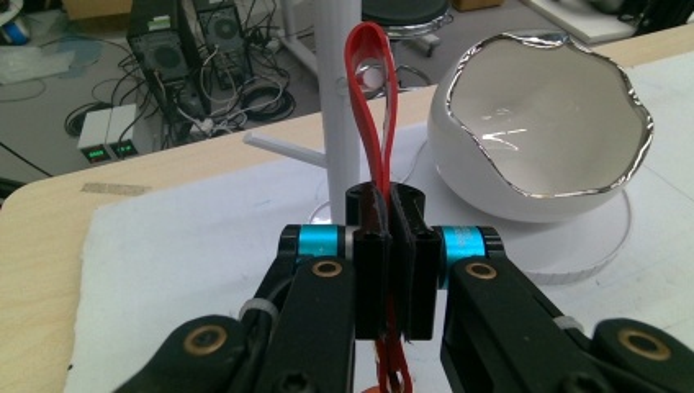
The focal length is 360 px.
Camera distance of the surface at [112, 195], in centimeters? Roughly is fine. Approx. 33 centimeters.
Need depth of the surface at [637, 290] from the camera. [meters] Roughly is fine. Approx. 0.24 meters.
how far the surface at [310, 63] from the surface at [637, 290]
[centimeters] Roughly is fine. Approx. 174 centimeters.
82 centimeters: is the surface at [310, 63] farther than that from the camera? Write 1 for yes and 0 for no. 1
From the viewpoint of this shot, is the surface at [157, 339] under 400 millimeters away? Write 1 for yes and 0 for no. 1
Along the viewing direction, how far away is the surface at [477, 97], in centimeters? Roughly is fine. Approx. 27 centimeters.
